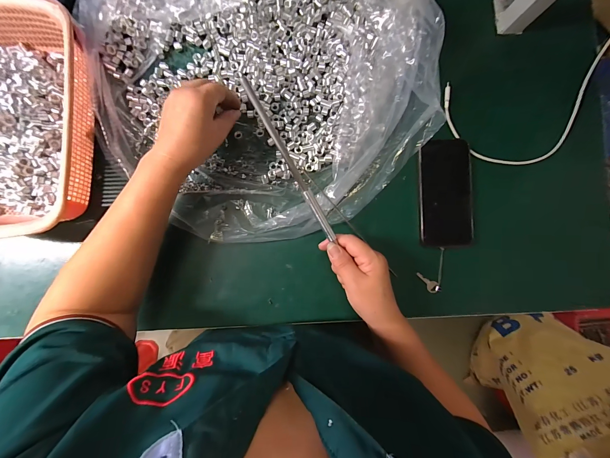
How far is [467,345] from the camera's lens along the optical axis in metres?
1.097

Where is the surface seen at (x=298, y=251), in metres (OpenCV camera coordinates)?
(-0.009, 0.033, 0.390)

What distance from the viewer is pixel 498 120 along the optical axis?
0.377 m

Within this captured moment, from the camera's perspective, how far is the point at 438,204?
38.7 centimetres

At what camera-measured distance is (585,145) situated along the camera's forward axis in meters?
0.385

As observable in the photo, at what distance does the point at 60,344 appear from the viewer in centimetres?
23.0

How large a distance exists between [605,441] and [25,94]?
1.359 m

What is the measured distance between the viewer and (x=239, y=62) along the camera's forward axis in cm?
39.1

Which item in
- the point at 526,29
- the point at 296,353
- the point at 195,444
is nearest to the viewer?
the point at 195,444

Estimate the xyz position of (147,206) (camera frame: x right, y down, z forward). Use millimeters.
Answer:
(-177, -25, 296)

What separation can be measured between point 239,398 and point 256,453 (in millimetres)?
35

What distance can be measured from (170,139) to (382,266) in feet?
0.949

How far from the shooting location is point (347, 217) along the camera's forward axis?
0.385 m

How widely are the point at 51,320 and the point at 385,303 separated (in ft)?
1.137

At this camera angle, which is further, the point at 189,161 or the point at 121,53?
the point at 121,53

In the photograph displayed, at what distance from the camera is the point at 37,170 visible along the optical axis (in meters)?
0.353

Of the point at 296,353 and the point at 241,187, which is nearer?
the point at 296,353

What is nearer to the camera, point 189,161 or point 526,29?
point 189,161

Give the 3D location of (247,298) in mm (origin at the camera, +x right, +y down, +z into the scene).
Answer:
(-84, 102, 384)

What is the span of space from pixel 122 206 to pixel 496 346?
1.177 meters

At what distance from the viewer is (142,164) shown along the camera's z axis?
306 millimetres

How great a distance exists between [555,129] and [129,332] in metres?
0.645

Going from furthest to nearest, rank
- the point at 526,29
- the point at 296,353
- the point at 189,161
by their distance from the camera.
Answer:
the point at 526,29, the point at 189,161, the point at 296,353
